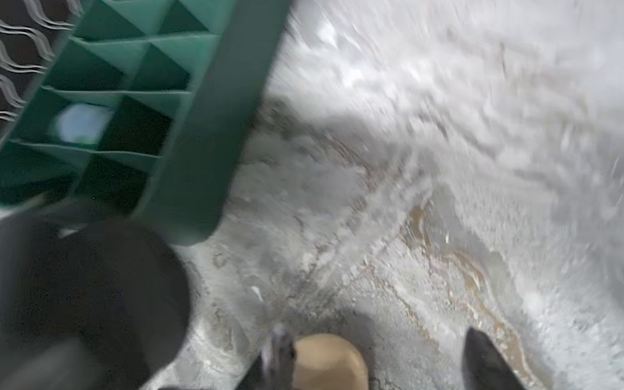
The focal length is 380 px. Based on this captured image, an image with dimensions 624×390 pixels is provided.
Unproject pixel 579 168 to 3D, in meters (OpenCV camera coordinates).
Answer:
(0.182, -0.016, 0.235)

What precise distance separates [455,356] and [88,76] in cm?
47.6

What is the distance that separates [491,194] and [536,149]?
0.149 ft

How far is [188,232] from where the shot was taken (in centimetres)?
35.0

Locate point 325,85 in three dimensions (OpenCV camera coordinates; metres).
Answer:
(0.014, -0.101, 0.370)

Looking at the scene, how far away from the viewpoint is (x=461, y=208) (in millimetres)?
269

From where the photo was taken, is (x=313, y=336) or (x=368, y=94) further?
(x=368, y=94)

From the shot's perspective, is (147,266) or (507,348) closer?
(147,266)

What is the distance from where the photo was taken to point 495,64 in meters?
0.288

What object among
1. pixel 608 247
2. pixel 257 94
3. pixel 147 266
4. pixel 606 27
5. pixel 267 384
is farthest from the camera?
pixel 257 94

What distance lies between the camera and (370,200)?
30.8 centimetres

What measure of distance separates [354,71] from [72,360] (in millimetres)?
291

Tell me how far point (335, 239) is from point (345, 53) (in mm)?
175

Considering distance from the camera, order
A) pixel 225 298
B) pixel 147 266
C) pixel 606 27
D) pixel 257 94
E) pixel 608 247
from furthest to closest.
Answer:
pixel 257 94 → pixel 225 298 → pixel 606 27 → pixel 608 247 → pixel 147 266

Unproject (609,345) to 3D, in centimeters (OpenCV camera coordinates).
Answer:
(16.9, 8.1, 20.5)

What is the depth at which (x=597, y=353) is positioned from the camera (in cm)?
20.8

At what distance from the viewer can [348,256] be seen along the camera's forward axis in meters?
0.304

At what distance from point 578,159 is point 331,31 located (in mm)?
265

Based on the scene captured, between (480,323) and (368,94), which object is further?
(368,94)

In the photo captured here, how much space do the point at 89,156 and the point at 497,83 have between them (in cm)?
36.4

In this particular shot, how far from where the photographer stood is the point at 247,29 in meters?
0.368

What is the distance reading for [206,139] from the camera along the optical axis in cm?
34.4

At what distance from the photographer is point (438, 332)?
25.5 centimetres
